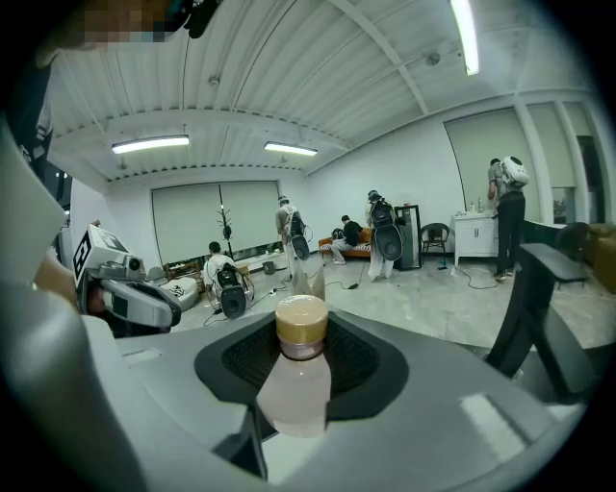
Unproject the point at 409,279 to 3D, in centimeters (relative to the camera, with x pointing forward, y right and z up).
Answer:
(179.3, 143.7, -49.9)

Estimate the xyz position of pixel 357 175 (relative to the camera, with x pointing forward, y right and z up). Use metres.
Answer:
(3.291, 1.220, 1.691)

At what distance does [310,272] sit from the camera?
9.640ft

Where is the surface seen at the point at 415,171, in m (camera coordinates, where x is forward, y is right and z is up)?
(2.284, 2.083, 1.410)

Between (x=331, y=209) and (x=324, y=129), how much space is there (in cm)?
217.5

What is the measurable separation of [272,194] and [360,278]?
3452 mm

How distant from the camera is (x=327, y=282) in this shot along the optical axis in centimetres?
231.0

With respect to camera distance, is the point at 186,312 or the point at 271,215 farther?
the point at 271,215

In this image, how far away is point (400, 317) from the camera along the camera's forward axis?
3.767ft

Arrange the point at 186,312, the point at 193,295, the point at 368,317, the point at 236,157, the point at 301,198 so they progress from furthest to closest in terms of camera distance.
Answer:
the point at 301,198
the point at 236,157
the point at 193,295
the point at 186,312
the point at 368,317

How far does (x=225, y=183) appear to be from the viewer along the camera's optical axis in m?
3.441

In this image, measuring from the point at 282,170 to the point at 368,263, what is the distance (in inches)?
143.37

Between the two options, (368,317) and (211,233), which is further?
(211,233)

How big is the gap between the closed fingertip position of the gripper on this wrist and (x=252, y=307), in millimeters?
2084

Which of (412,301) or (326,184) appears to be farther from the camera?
(326,184)

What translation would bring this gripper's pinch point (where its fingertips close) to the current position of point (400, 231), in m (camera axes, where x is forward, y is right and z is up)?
(1.937, 1.453, 0.254)

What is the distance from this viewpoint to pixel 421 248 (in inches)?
77.16

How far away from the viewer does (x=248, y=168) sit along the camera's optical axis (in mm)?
3620

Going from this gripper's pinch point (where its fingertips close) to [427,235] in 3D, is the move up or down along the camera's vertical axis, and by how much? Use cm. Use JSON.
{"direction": "up", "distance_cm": 20.4}

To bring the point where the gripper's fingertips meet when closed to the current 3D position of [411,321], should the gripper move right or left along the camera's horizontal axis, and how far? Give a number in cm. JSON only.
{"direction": "right", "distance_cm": 93.5}

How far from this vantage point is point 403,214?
201.3cm

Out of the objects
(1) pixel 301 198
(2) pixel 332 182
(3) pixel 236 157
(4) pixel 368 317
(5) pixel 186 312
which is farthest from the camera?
(1) pixel 301 198

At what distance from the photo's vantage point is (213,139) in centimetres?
204.0

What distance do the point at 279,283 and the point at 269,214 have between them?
2.357 m

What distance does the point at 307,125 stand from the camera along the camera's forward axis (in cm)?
228.0

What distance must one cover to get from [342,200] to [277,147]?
2.172 m

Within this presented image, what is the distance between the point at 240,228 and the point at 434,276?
430.1cm
